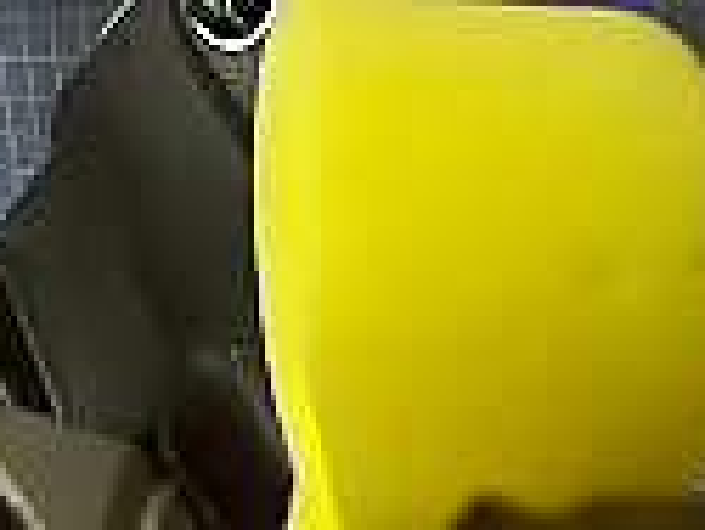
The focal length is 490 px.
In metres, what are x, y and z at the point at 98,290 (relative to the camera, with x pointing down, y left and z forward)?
(0.020, 0.201, 0.381)

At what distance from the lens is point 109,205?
0.32 meters

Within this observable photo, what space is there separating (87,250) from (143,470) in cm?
19.4

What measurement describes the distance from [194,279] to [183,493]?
126 millimetres

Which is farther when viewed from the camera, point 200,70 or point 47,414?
point 47,414

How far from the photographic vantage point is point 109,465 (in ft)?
0.88

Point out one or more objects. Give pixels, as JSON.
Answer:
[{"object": "bright yellow sponge", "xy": [504, 267]}]

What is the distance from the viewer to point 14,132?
0.71 metres

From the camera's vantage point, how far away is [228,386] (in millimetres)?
302

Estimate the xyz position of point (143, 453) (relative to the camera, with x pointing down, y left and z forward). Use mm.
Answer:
(112, 123, 284)

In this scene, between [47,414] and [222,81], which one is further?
[47,414]

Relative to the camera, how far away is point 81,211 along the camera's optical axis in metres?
0.39

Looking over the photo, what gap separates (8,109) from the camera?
0.70m

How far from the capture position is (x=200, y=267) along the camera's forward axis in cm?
29.8

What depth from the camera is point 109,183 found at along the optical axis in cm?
31.7

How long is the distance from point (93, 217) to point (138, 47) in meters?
0.15

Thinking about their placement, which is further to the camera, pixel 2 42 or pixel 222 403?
pixel 2 42

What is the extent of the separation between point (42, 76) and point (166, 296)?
544 mm
